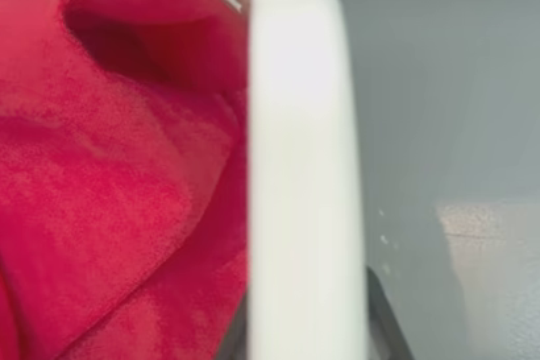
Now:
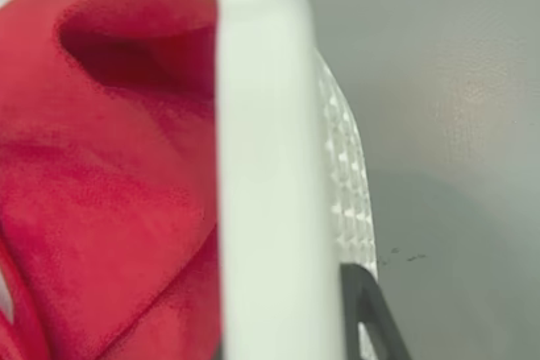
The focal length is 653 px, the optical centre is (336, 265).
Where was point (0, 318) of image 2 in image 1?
moved
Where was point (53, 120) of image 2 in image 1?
moved
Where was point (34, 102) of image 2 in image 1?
moved
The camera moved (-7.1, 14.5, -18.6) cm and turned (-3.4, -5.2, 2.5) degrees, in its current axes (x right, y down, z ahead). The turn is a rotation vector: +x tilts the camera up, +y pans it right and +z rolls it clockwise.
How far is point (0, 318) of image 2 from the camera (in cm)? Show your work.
Match in image 1: it moved, so can't triangulate
Depth by eye ≈ 15.9 cm
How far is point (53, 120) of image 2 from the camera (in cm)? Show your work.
Match in image 1: it moved, so can't triangulate
Depth by eye ≈ 14.4 cm
